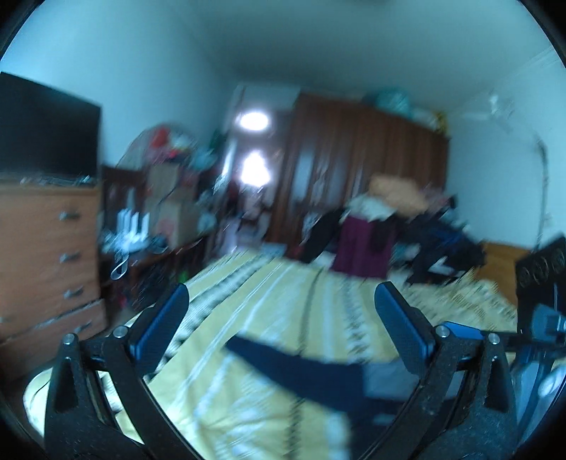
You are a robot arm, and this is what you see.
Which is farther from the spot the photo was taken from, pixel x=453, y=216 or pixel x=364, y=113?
pixel x=364, y=113

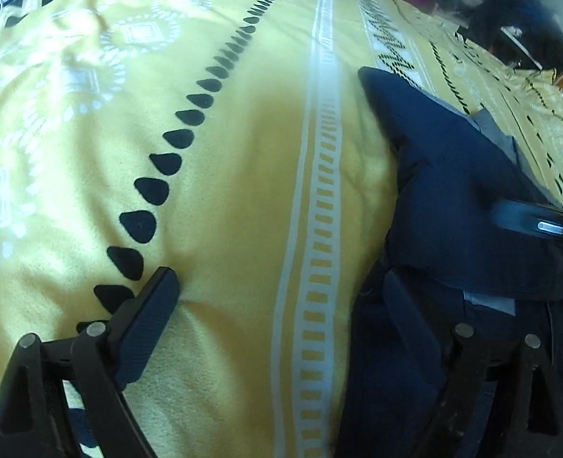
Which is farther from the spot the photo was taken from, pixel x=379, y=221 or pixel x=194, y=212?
pixel x=379, y=221

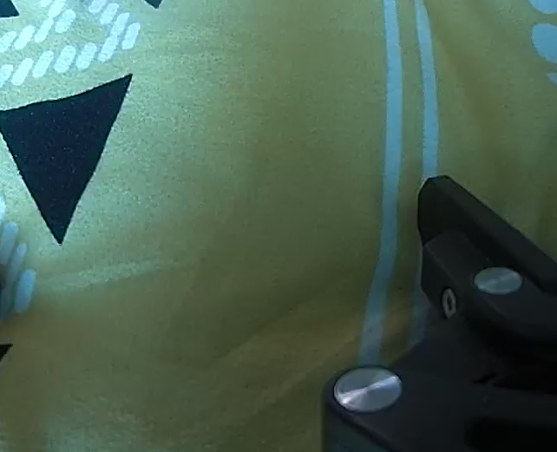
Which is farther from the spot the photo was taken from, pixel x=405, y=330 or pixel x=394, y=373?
pixel x=405, y=330

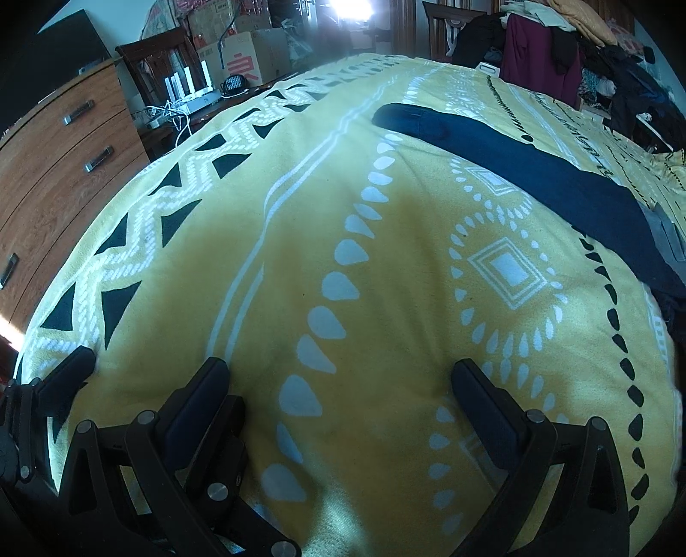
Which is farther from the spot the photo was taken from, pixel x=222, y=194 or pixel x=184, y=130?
pixel x=184, y=130

